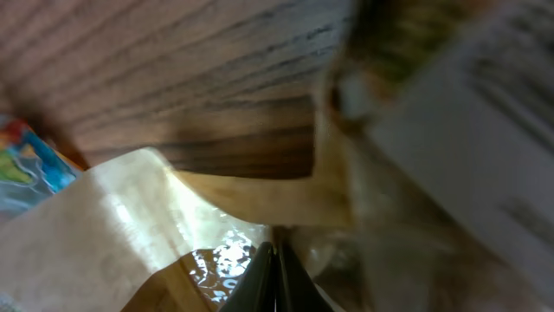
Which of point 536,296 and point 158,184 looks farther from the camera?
point 158,184

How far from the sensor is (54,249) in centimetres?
12.1

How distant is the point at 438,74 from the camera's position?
0.216 feet

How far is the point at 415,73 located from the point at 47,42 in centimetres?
12.6

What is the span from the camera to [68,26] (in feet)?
0.317

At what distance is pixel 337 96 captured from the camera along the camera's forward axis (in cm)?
7.8

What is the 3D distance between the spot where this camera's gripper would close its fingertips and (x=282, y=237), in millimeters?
11

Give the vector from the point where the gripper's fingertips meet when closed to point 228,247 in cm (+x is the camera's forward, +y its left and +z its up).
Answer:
(2.8, 2.0, -0.6)

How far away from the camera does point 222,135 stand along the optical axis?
9.8 cm

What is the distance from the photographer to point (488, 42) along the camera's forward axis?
2.36 inches

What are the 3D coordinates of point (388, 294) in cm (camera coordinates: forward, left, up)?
(10.1, -4.1, -5.0)

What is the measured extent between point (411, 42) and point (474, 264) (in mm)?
69

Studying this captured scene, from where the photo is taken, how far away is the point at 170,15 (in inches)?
3.26

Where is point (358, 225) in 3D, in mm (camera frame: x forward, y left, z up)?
(91, -28, -23)

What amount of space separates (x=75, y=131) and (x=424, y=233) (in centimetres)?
14.3

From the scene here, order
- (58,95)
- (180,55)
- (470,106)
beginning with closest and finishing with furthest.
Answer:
1. (470,106)
2. (180,55)
3. (58,95)

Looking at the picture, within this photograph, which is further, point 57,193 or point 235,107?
point 57,193

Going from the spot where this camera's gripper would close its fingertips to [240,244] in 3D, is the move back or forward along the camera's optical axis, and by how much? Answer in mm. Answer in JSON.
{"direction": "forward", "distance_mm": 24}

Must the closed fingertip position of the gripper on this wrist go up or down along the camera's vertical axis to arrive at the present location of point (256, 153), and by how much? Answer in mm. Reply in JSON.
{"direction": "up", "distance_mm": 35}

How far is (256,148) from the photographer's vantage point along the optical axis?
0.096m

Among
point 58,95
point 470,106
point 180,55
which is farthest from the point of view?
point 58,95

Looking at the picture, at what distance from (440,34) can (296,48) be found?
3.4cm

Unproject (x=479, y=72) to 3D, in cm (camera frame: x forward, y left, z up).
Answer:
(6.3, -4.6, 1.9)

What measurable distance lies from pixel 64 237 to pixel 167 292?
2.36 inches

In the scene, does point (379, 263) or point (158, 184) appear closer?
point (379, 263)

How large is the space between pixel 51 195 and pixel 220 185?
0.078 m

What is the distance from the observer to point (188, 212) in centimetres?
12.3
